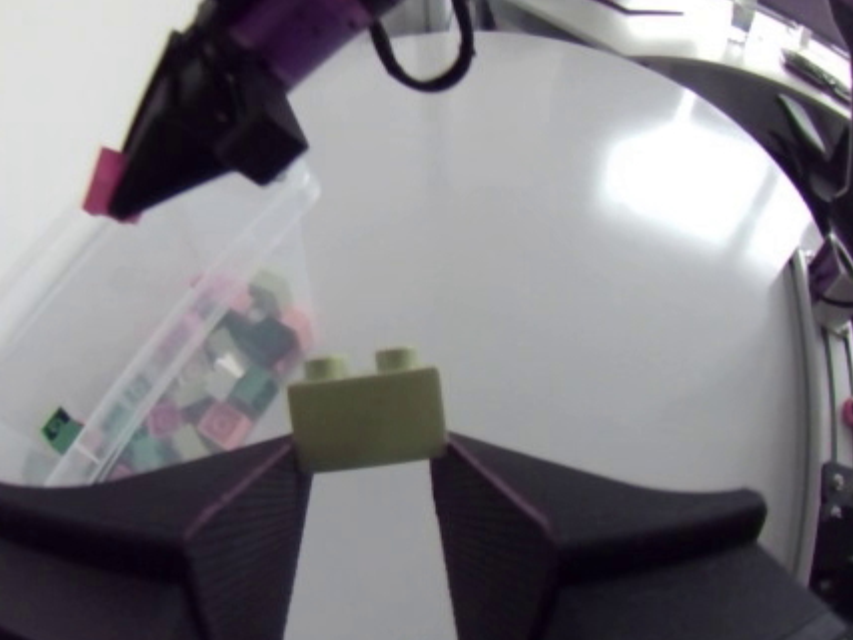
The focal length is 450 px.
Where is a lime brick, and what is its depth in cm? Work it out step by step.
Location: (372, 413)
Endpoints: (290, 419), (442, 399)
Size in pixels = sqrt((442 - 290)**2 + (419 - 399)**2) = 153 px
Actual size ~ 3.3 cm
Distance from the camera = focal length * actual size / size in pixels = 450 * 3.3 / 153 = 9.7 cm
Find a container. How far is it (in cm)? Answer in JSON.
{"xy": [12, 385], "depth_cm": 26.4}
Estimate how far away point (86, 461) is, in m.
0.169
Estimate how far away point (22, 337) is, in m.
0.267
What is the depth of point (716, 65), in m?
0.726
